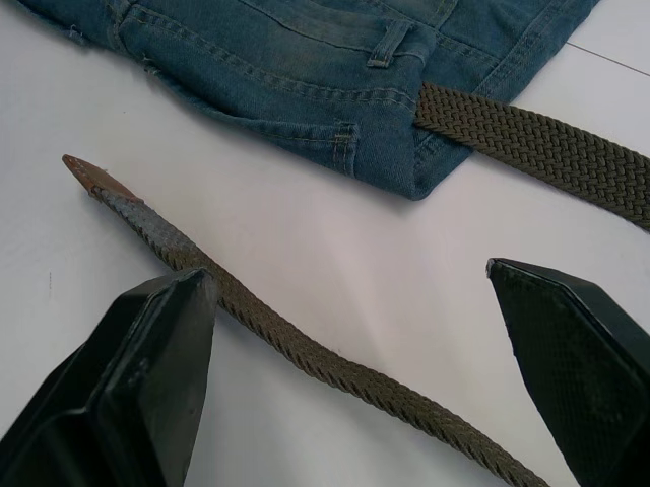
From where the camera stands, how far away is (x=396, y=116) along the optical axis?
200 millimetres

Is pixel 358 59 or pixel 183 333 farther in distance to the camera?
pixel 358 59

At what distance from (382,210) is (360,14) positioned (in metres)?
0.13

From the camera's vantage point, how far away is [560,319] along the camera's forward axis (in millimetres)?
70

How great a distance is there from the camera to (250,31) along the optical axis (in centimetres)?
23.0

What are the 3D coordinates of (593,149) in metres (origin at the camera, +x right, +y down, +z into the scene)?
(0.146, -0.049, 0.211)

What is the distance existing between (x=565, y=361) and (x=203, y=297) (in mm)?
73

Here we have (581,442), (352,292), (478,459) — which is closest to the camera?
(581,442)

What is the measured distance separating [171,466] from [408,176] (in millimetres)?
156

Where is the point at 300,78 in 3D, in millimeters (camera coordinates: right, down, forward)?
(-13, -87, 214)

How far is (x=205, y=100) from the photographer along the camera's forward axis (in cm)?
22.3

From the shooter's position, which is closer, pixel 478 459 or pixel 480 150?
pixel 478 459

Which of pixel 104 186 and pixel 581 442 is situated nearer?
pixel 581 442

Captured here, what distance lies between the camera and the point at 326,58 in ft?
0.72

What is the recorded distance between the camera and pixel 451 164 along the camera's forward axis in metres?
0.21

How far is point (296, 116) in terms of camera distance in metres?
0.21

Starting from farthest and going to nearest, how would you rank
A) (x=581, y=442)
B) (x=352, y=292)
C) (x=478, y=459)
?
1. (x=352, y=292)
2. (x=478, y=459)
3. (x=581, y=442)

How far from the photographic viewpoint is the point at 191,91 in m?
0.23

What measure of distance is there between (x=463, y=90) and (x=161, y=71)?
0.18 meters

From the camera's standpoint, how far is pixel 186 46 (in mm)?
223

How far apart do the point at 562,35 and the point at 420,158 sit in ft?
0.50

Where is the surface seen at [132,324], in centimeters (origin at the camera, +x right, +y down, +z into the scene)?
(-3.2, 1.4, 6.6)

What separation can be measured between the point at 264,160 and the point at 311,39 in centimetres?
7.8
